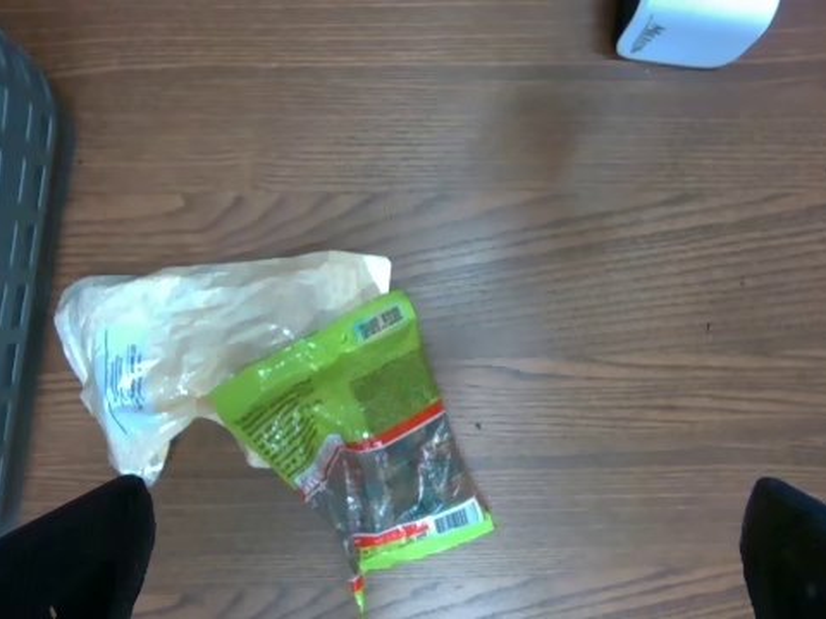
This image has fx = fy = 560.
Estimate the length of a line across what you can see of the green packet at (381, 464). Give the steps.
Actual size ≈ 18.1 cm
Edge pixels: (302, 339), (435, 550)
Apparent size = √((435 - 302)² + (550 - 339)²) = 249 px
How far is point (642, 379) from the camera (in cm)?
41.7
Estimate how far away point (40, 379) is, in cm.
38.8
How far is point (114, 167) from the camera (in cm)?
38.8
